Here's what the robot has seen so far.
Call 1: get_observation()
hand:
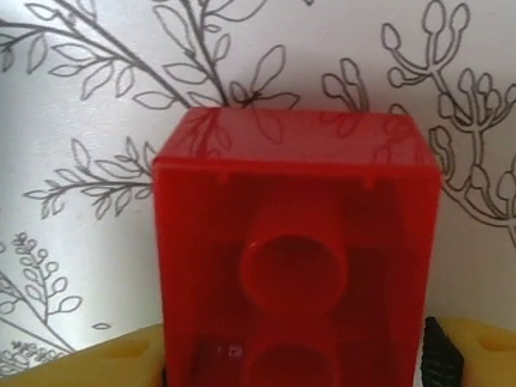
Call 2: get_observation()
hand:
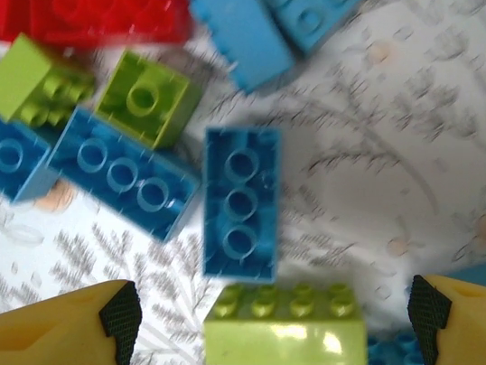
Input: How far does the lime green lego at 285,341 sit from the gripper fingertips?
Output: 60 mm
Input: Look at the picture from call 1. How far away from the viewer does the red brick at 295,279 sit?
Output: 68 mm
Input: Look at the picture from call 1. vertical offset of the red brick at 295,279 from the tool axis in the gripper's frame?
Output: Up by 27 mm
